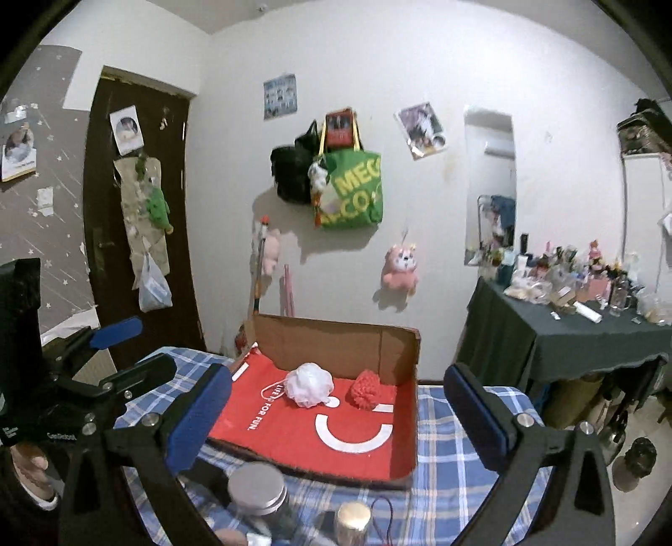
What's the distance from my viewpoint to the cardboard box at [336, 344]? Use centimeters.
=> 51.8 centimeters
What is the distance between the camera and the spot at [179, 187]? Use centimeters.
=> 139.3 centimeters
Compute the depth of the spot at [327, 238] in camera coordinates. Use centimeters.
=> 136.0 centimeters
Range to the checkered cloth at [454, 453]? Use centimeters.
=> 32.7 centimeters
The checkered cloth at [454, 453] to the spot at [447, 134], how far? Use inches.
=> 52.8 inches
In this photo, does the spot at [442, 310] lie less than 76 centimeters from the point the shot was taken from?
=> Nope
